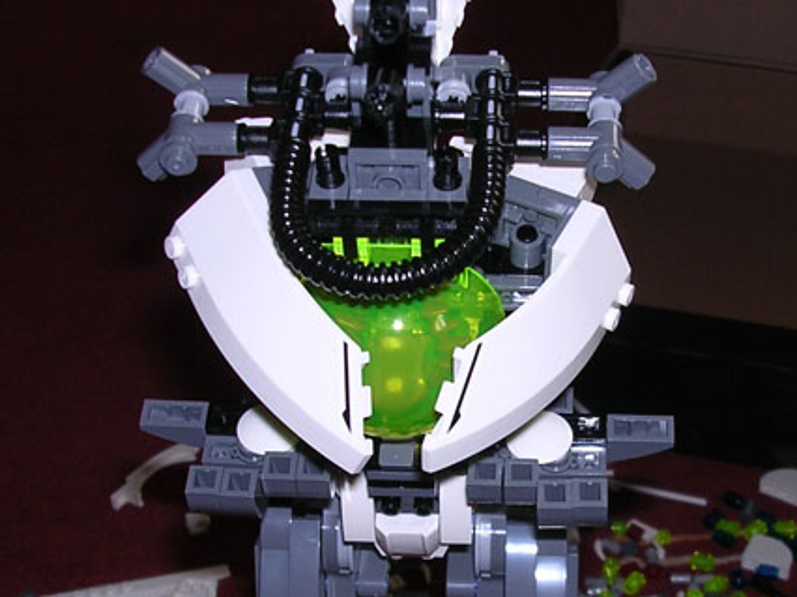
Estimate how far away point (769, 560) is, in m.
0.814
